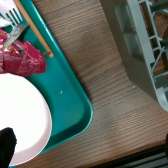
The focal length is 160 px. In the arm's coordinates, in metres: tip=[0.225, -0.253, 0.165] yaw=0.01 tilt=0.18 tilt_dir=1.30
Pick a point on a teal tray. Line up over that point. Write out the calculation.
Teal tray: pixel (73, 92)
Spot straight below the gripper: (85, 72)
Error right in the picture ~ -0.018 m
Error up in the picture ~ -0.034 m
Picture right, in the arm's axes = (cos(yaw), sin(yaw)) = (cos(0.01), sin(0.01)) = (1.000, 0.010)
Picture up, in the arm's axes = (-sin(yaw), cos(yaw)) = (-0.010, 1.000)
Move = error right * picture right + error up * picture up = -0.018 * (1.000, 0.010) + (-0.034) * (-0.010, 1.000) = (-0.018, -0.034) m
Target = tip + move = (0.225, -0.253) + (-0.018, -0.034) = (0.207, -0.287) m
Distance to move = sqrt((-0.018)**2 + (-0.034)**2) = 0.038 m
Lined up before the move (within 0.02 m)? 0.038 >= 0.02, so no
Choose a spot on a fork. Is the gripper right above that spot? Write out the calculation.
Fork: pixel (8, 7)
Spot straight below the gripper: (85, 72)
Error right in the picture ~ -0.108 m
Error up in the picture ~ 0.095 m
Picture right, in the arm's axes = (cos(yaw), sin(yaw)) = (cos(0.01), sin(0.01)) = (1.000, 0.010)
Picture up, in the arm's axes = (-sin(yaw), cos(yaw)) = (-0.010, 1.000)
Move = error right * picture right + error up * picture up = -0.108 * (1.000, 0.010) + 0.095 * (-0.010, 1.000) = (-0.109, 0.094) m
Target = tip + move = (0.225, -0.253) + (-0.109, 0.094) = (0.116, -0.159) m
Distance to move = sqrt((-0.109)**2 + 0.094**2) = 0.144 m
Lined up (within 0.02 m)? 0.144 >= 0.02, so no
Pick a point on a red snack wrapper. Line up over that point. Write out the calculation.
Red snack wrapper: pixel (3, 54)
Spot straight below the gripper: (85, 72)
Error right in the picture ~ -0.121 m
Error up in the picture ~ 0.030 m
Picture right, in the arm's axes = (cos(yaw), sin(yaw)) = (cos(0.01), sin(0.01)) = (1.000, 0.010)
Picture up, in the arm's axes = (-sin(yaw), cos(yaw)) = (-0.010, 1.000)
Move = error right * picture right + error up * picture up = -0.121 * (1.000, 0.010) + 0.030 * (-0.010, 1.000) = (-0.121, 0.029) m
Target = tip + move = (0.225, -0.253) + (-0.121, 0.029) = (0.104, -0.224) m
Distance to move = sqrt((-0.121)**2 + 0.029**2) = 0.124 m
Lined up before the move (within 0.02 m)? 0.124 >= 0.02, so no
